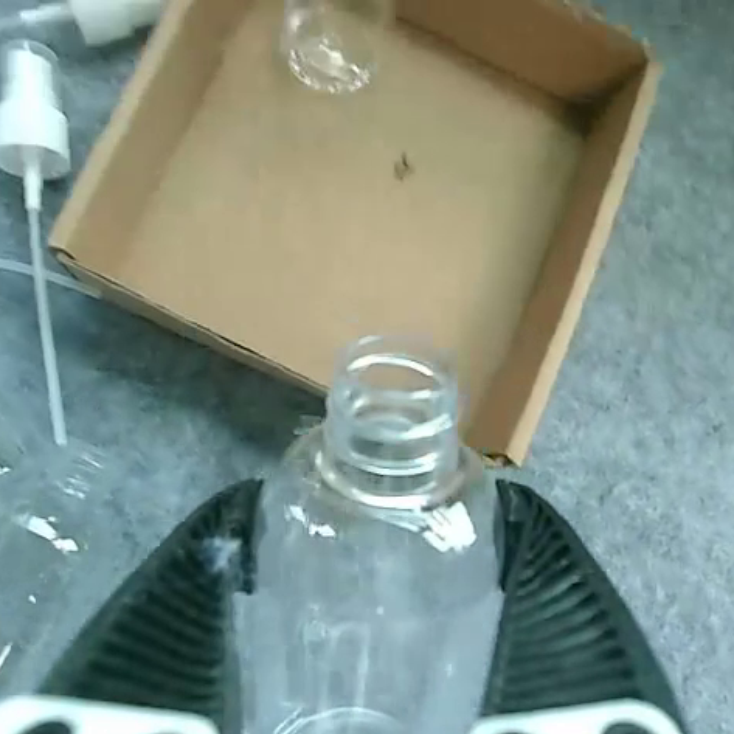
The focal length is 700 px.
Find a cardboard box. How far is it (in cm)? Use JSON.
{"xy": [281, 221], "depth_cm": 25.5}
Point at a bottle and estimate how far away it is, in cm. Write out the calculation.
Position in the image: (329, 39)
Endpoints: (283, 46), (377, 46)
Apparent size = 377 − 283 = 94 px
Real size ≈ 3.6 cm
Distance from the camera = focal length × real size ÷ apparent size = 700 × 3.6 ÷ 94 = 26.8 cm
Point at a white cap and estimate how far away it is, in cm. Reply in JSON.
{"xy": [30, 120], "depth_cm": 22.6}
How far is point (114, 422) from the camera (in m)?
0.23
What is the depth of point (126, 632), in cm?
8.6
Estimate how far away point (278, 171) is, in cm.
25.8
